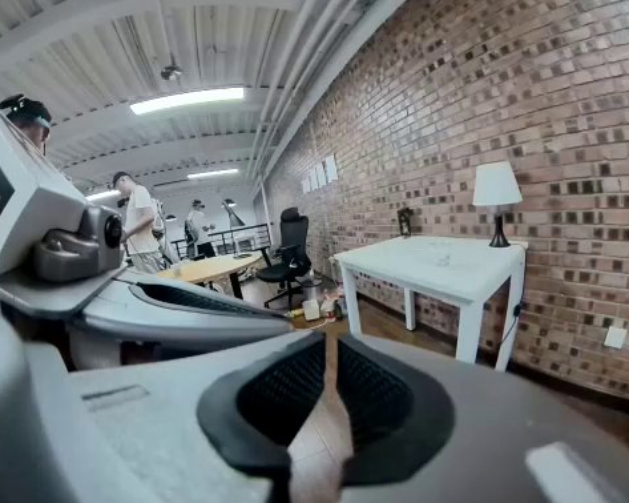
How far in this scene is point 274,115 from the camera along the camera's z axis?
103.23 inches

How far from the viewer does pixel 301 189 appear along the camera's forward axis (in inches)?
128.87

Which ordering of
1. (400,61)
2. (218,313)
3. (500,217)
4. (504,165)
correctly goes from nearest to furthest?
(218,313) < (504,165) < (500,217) < (400,61)

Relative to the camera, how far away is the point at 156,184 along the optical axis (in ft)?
14.979

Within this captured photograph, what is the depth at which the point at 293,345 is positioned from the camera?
0.313ft

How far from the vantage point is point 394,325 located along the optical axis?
163.4cm

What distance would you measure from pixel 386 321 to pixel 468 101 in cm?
173.9

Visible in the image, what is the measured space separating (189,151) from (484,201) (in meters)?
4.836

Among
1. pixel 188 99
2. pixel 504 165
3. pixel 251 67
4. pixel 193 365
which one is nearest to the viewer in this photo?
pixel 193 365

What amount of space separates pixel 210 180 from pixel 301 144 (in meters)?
3.319

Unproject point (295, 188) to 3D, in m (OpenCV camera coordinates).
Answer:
(-0.344, -1.132, 3.496)

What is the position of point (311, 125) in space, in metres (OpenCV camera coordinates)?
(-0.054, -1.678, 2.393)

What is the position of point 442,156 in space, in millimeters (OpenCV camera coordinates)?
(742, -546, 962)

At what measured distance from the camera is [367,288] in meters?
2.092

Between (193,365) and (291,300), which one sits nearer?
(193,365)

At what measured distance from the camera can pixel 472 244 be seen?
0.839 meters

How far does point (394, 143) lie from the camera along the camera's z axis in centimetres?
126.3

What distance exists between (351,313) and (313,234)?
2058 millimetres

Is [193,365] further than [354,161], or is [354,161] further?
[354,161]

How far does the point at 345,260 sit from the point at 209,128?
13.225 feet

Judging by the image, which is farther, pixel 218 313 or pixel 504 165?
pixel 504 165

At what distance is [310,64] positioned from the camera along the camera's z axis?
1.549m

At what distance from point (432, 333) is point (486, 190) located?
1127 mm
